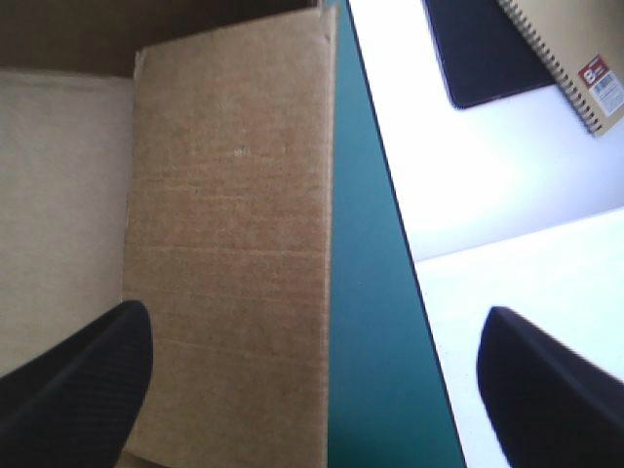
Input: What lateral offset separates the spiral notebook near 575,36 from the gripper's fingertips (millimetres)?
Output: 232 to the right
Input: What's the forward offset of the spiral notebook near 575,36 from the fingertips along the tool axis (millimetres)? Just the number.
Output: 356
Input: Gripper vs the spiral notebook near 575,36 in the camera picture: move up or move down to point straight at it?
Output: up
